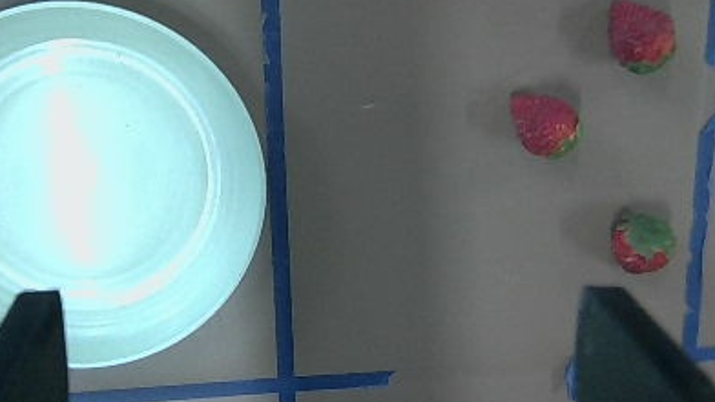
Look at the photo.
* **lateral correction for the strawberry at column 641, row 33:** right
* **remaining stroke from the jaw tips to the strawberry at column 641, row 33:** 284 millimetres
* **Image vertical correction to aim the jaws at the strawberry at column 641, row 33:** up
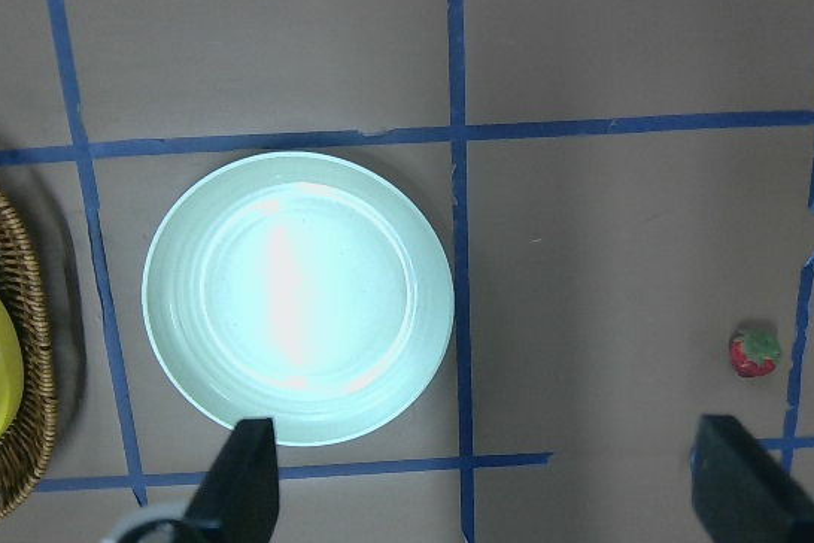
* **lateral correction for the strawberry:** right
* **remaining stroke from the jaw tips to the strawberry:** 308 millimetres
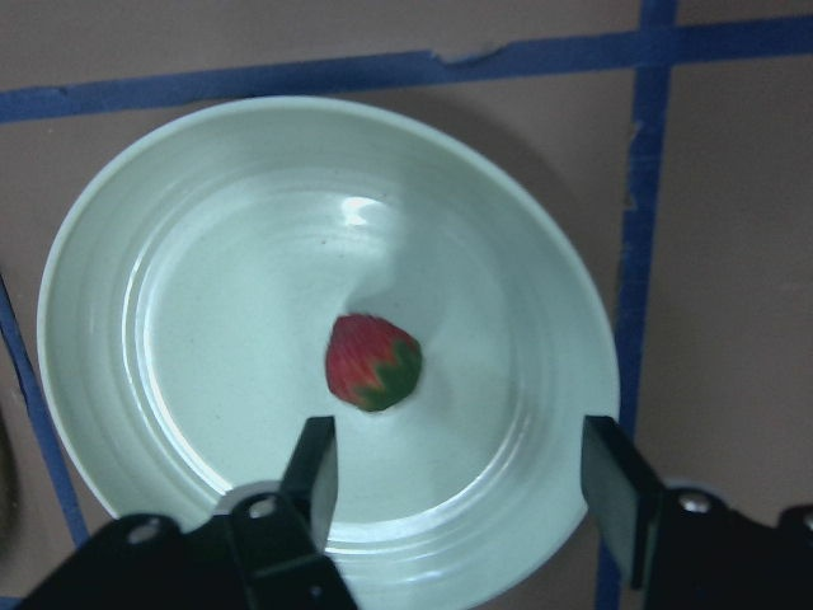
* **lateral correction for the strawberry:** left
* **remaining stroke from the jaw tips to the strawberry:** 39 millimetres
